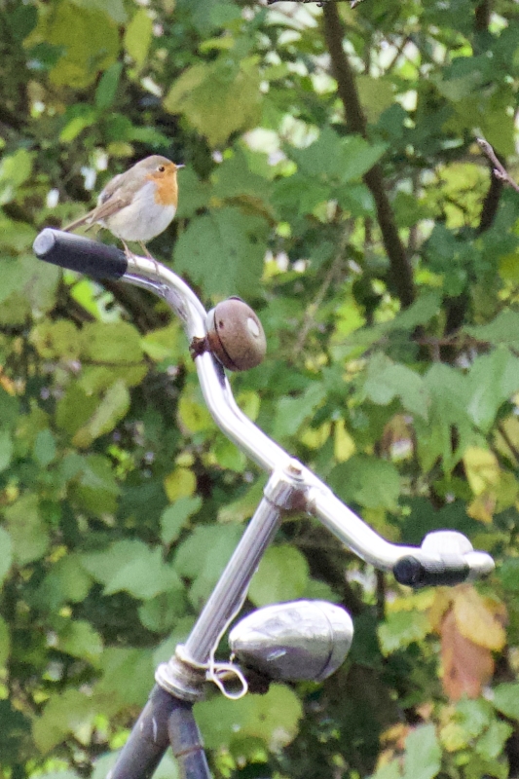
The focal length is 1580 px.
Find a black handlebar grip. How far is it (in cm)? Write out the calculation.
Location: (80, 254)
Endpoints: (34, 241), (127, 268)
Span in pixels = √((127 - 34)² + (268 - 241)²) = 97 px
Actual span ≈ 9.0 cm
Depth = focal length · actual span / span in pixels = 1580 · 9.0 / 97 = 146.6 cm
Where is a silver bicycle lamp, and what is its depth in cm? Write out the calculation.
Location: (293, 640)
Endpoints: (230, 646), (352, 635)
Span in pixels = √((352 - 230)² + (646 - 635)²) = 122 px
Actual span ≈ 10.1 cm
Depth = focal length · actual span / span in pixels = 1580 · 10.1 / 122 = 130.8 cm
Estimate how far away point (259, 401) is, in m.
2.222
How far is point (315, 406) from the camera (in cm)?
202.6
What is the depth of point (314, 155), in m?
2.075
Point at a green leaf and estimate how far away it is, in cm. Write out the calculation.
Location: (444, 418)
Endpoints: (444, 469), (449, 366)
Span in pixels = √((449 - 444)² + (469 - 366)²) = 103 px
Actual span ≈ 13.0 cm
Depth = focal length · actual span / span in pixels = 1580 · 13.0 / 103 = 199.4 cm
